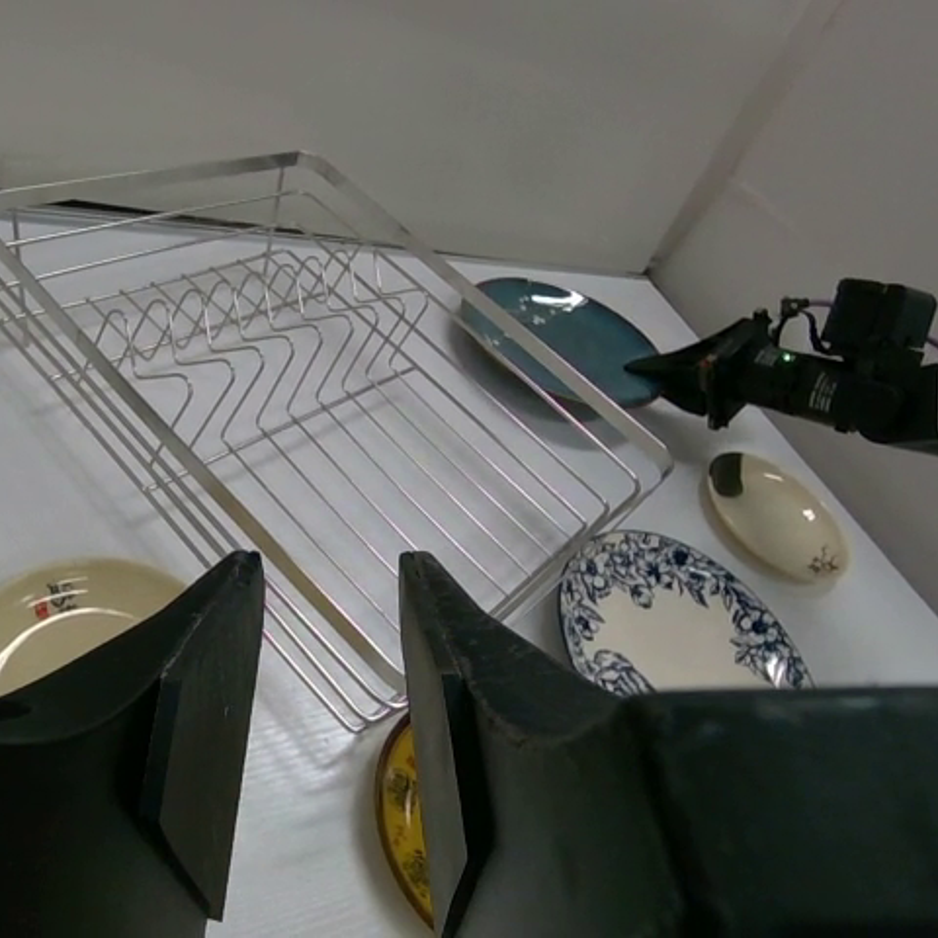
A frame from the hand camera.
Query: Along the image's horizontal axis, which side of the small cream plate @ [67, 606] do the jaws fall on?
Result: Right.
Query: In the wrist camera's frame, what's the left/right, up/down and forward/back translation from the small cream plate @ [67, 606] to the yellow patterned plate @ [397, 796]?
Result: Right by 18.5 cm, down by 10.4 cm, back by 0.6 cm.
